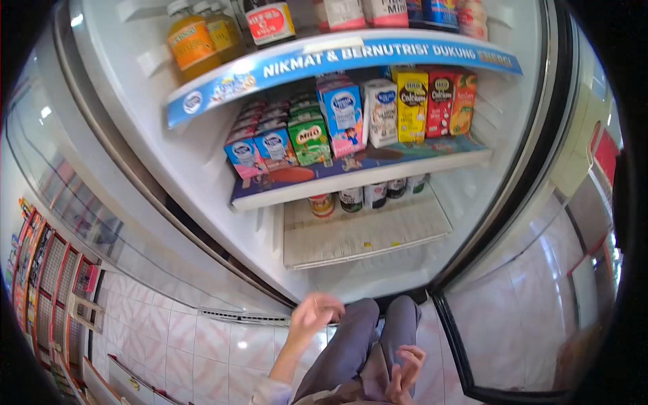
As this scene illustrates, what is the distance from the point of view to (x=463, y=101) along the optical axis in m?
0.254

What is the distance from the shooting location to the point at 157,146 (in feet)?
0.594

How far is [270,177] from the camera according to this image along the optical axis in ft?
1.091

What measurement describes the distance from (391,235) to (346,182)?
29.5 centimetres

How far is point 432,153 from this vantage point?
0.941 feet

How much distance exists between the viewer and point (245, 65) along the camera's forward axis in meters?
0.154

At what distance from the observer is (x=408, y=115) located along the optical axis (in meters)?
0.282

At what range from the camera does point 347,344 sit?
458mm

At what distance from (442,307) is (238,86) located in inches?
35.05

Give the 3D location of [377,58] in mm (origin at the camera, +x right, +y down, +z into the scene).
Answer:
(57, -125, 143)

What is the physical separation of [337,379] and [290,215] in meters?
0.503

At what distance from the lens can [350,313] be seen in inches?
21.36

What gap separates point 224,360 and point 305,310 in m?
1.195

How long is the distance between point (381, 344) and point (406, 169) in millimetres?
505

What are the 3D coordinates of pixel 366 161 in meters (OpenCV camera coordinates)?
(0.084, -0.061, 0.308)

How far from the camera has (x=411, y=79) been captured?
236 millimetres

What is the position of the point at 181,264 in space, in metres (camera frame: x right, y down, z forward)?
(-0.267, 0.128, 0.348)

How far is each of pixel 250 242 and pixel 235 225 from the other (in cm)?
5.6
